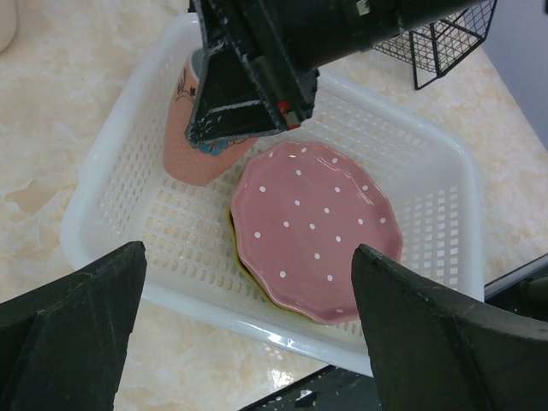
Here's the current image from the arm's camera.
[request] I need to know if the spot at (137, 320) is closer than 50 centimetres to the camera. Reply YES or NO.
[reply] YES
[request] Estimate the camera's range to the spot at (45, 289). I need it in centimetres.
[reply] about 9.0 centimetres
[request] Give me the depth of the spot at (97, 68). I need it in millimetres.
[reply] about 396 millimetres
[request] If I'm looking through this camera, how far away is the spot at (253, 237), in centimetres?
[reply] about 35.5 centimetres
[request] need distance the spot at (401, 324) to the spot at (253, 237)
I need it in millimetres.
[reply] about 257 millimetres
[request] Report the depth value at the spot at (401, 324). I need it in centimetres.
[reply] about 10.4 centimetres
